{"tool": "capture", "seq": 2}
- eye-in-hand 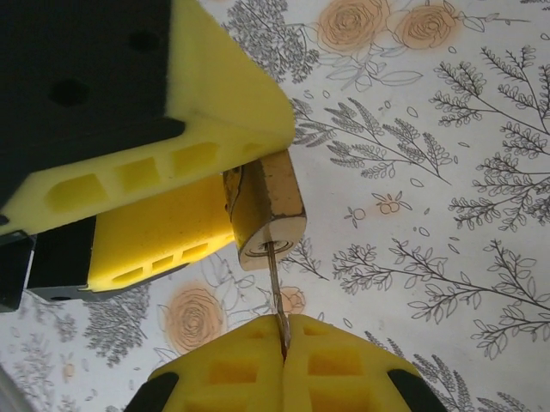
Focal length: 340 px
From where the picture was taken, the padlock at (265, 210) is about 8.1 cm away.
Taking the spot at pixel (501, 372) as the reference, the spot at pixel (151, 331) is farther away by 6.6 cm.
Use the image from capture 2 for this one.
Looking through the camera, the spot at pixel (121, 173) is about 6.5 cm away.
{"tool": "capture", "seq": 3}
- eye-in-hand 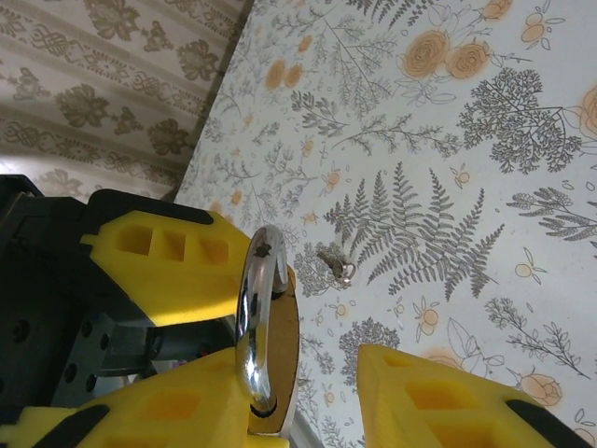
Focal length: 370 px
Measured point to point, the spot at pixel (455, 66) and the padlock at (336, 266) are 18.4 cm apart.
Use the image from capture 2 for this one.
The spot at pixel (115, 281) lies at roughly 11.2 cm from the camera.
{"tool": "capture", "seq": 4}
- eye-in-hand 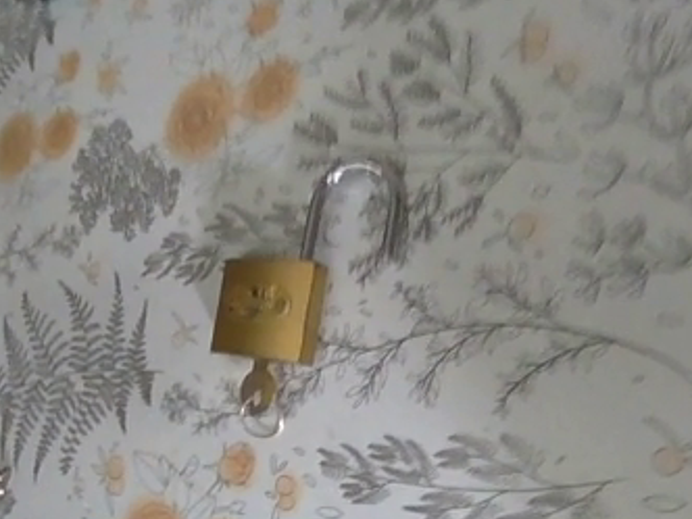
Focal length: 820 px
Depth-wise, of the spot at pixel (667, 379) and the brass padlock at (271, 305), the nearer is the spot at pixel (667, 379).
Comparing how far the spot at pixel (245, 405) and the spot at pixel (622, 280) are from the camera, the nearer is the spot at pixel (622, 280).
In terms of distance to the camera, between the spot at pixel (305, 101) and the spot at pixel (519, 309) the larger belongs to the spot at pixel (305, 101).
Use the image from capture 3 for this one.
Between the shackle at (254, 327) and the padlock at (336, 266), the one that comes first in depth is the shackle.
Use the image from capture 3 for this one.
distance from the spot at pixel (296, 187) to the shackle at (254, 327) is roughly 31.9 cm
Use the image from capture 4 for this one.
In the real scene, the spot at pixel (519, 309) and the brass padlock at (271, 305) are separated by 9.4 cm, point to point.
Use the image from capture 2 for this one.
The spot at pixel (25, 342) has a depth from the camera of 23.7 cm.
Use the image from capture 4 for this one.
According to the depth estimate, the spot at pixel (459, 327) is 28.4 cm from the camera.
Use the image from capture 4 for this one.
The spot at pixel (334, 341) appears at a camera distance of 31.2 cm.
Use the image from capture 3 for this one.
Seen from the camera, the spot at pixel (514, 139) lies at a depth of 23.4 cm.
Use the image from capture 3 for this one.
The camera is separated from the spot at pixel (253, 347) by 7.4 cm.
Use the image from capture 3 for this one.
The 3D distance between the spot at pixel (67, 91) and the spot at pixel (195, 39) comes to 21.4 cm.
